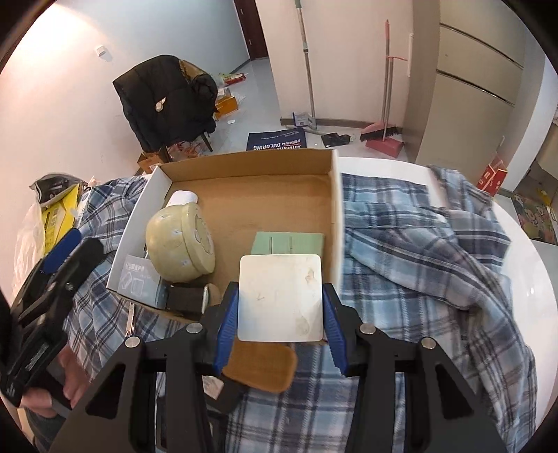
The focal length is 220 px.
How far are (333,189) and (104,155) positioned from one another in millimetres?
1853

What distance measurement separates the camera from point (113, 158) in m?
1.312

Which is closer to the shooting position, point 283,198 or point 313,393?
point 313,393

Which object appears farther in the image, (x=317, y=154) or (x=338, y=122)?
(x=338, y=122)

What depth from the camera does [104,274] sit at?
0.236 meters

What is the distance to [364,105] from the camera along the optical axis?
1.224 meters

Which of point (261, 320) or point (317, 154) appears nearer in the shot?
point (261, 320)

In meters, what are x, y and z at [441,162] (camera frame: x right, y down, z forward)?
(0.963, -0.414, 0.938)

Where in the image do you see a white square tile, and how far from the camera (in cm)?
(279, 297), 10.7 cm

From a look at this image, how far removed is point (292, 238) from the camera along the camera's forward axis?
209mm

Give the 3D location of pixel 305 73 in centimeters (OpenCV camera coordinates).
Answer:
(18.4, -106.1, 112.7)

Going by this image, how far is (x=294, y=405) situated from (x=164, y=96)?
4.765 feet

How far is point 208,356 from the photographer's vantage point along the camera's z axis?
0.217 ft

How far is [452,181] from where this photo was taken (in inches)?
7.94

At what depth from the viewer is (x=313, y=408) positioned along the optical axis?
0.439 ft

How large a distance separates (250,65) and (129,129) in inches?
103.43

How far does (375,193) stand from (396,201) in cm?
2.7

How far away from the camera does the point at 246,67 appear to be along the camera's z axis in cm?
284.3
